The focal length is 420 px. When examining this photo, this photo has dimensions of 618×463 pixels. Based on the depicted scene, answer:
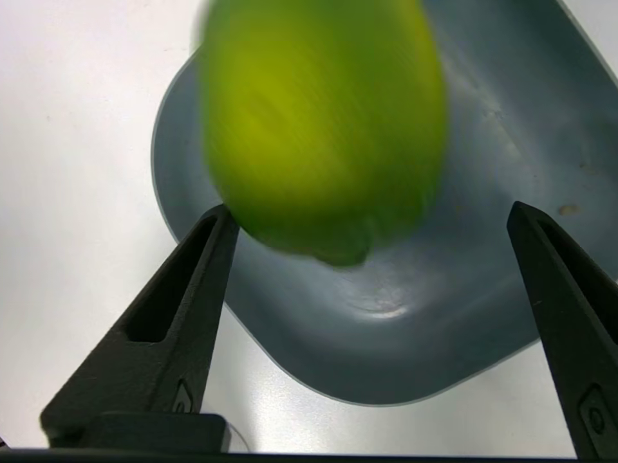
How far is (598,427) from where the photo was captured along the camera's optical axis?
7.0 cm

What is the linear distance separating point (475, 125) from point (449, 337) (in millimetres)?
74

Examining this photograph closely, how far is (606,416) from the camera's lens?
0.07m

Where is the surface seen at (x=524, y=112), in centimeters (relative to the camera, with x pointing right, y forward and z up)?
(6.8, 12.8, 3.8)

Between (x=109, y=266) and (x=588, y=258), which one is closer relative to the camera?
(x=588, y=258)

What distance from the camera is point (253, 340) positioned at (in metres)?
0.17

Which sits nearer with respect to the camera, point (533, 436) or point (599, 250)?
point (599, 250)

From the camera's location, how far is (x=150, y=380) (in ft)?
0.22

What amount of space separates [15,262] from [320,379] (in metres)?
0.15

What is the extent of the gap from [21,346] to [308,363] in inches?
5.92

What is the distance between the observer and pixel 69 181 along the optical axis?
0.18 metres

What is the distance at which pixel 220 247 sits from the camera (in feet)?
0.34

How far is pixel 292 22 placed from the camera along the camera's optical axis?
0.279ft

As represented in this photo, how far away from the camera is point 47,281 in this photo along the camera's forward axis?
19.9 centimetres

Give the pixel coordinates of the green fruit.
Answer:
(326,128)

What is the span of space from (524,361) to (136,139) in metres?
0.17

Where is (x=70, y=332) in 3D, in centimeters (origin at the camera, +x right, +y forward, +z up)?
(-11.1, 20.1, -4.7)
